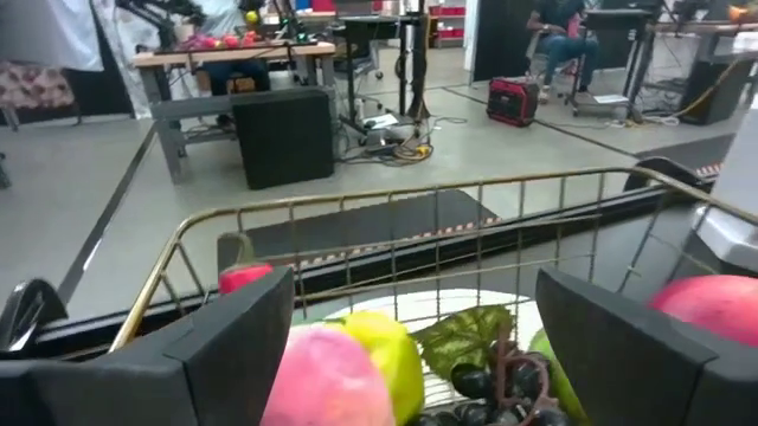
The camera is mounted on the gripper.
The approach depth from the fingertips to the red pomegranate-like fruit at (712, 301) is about 4 cm.
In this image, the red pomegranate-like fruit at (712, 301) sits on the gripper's right.
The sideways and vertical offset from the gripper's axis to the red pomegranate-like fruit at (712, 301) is 12 cm to the right and 3 cm down.
